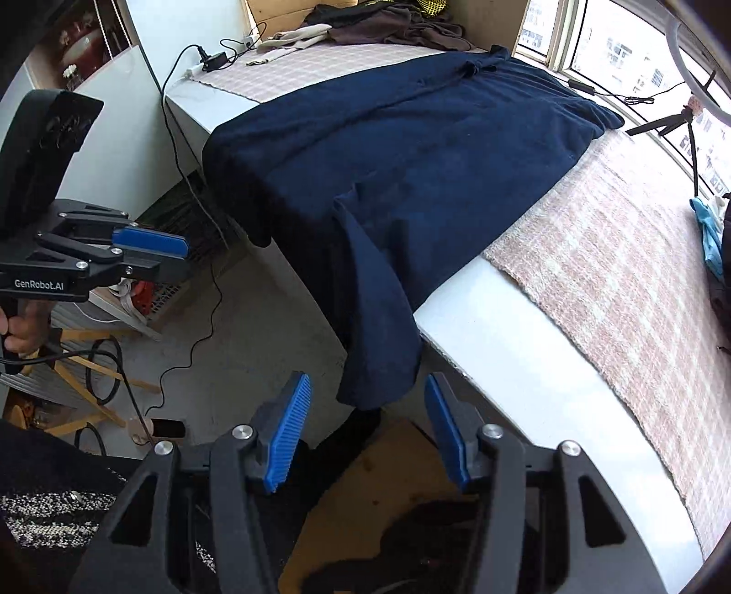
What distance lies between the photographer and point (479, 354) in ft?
0.424

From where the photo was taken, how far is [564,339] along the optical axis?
0.432 feet

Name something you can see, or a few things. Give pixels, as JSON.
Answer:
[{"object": "pink checked mat", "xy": [616, 255]}]

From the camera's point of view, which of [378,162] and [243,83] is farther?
[243,83]

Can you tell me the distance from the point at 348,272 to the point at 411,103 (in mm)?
203

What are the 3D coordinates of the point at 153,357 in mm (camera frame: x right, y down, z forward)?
(-870, 222, 901)

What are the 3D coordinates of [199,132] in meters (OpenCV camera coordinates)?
(-0.221, -0.228, 0.274)

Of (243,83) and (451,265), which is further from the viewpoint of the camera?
(243,83)

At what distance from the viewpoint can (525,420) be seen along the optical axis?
113mm

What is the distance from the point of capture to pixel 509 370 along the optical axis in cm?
12.5

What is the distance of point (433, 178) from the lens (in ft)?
0.554

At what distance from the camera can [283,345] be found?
0.905 m

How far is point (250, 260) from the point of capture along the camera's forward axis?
41.70 inches

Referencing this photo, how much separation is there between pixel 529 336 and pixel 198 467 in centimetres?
15.9

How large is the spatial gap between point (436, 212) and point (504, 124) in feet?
0.510

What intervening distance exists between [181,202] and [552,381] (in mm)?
1078

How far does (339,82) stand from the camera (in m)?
0.242

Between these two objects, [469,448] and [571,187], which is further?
[571,187]
